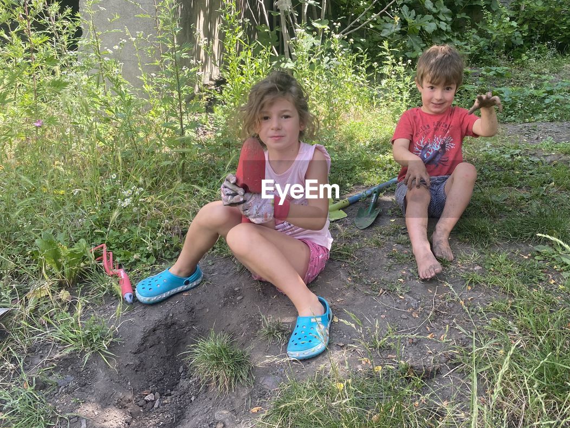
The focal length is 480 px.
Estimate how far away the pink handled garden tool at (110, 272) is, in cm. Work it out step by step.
Opposite edges: (94, 247), (133, 302)
Physical span across the line of sight ≈ 30.4 cm
Span in the image = √((133 - 94)² + (302 - 247)²) = 67 px
Distance = focal length × physical span / span in the image = 480 × 30.4 / 67 = 217.8 cm
